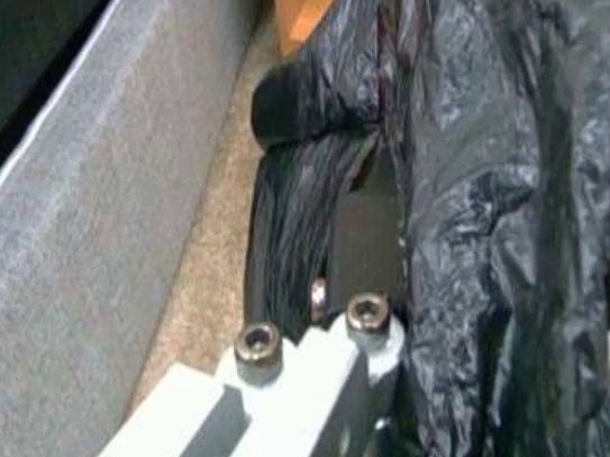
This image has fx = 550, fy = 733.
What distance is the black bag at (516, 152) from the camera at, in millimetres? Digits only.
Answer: 92
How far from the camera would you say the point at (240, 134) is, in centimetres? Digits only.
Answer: 65.7
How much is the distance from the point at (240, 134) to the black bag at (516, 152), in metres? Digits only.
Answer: 0.580
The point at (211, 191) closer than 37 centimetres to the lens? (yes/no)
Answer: no
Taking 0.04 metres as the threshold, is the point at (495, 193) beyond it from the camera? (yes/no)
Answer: yes
